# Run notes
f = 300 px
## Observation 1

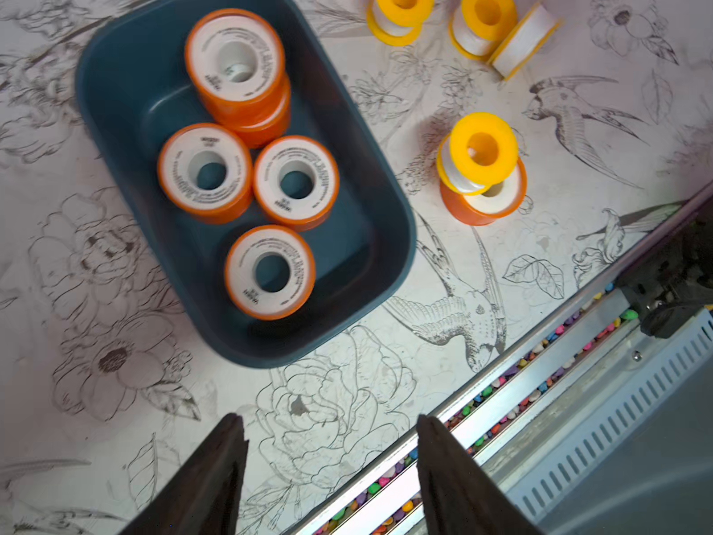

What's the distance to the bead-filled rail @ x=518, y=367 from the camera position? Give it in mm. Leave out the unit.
300
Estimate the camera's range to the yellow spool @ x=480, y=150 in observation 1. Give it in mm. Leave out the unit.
263
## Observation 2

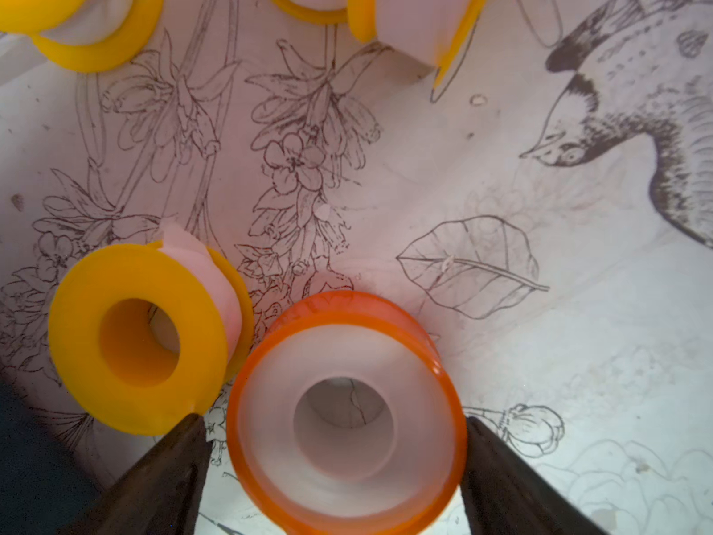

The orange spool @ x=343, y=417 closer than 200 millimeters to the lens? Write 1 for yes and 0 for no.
1
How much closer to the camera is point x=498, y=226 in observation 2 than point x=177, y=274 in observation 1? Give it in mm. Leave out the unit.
81
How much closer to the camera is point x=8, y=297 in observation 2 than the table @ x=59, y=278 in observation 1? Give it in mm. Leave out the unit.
114
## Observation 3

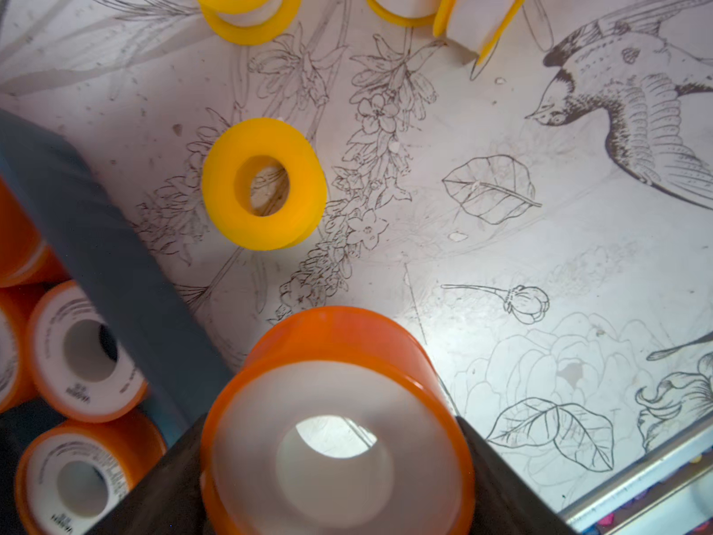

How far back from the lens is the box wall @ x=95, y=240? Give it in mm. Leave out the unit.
119
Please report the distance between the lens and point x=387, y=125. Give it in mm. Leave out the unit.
158
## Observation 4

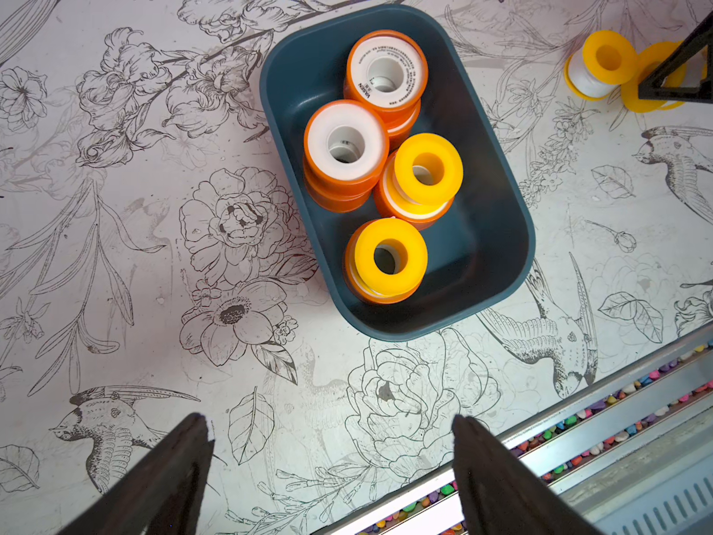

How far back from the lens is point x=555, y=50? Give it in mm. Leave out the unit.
345
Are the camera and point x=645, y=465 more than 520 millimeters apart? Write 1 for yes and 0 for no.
0
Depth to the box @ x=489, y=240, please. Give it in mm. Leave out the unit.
280
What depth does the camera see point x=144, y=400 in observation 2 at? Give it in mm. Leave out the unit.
90
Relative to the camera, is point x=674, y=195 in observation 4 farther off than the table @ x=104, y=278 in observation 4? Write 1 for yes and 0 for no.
1
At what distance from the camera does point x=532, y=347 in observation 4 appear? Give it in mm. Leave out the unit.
298
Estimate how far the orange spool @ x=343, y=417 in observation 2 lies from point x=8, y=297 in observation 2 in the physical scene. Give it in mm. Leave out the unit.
141
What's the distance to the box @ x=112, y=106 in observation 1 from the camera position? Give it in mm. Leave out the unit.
206
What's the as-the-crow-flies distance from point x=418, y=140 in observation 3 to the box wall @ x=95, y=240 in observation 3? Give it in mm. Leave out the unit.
157
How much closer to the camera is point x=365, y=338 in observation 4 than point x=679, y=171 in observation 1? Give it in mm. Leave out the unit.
72
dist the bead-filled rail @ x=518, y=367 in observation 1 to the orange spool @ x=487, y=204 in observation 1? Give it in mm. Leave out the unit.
148
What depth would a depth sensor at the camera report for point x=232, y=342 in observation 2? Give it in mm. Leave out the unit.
97
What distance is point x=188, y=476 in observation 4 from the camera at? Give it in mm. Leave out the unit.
74
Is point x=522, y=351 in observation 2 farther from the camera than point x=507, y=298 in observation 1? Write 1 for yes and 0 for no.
0
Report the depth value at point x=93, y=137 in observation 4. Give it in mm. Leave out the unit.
273
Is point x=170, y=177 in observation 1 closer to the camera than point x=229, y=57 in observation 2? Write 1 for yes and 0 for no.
0
